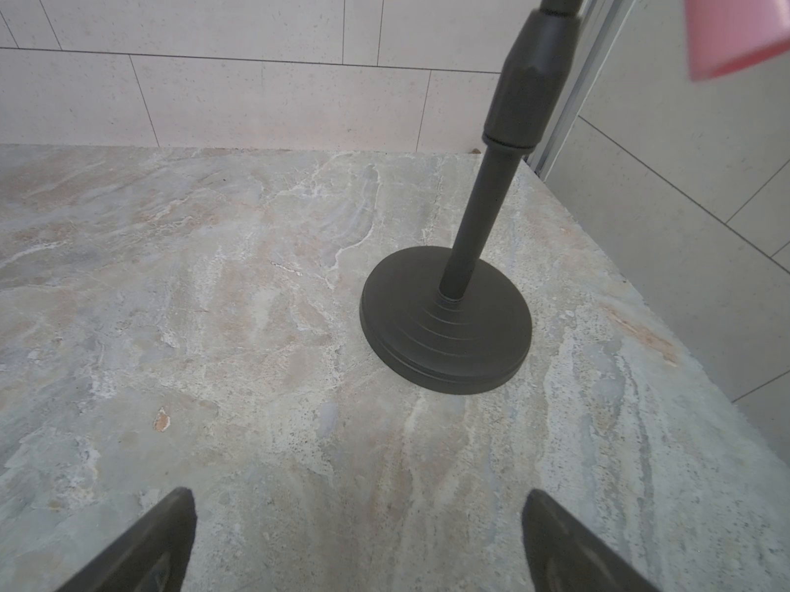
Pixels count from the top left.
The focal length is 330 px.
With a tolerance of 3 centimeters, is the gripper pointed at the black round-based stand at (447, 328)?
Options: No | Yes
No
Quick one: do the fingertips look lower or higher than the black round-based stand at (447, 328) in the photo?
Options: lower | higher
lower
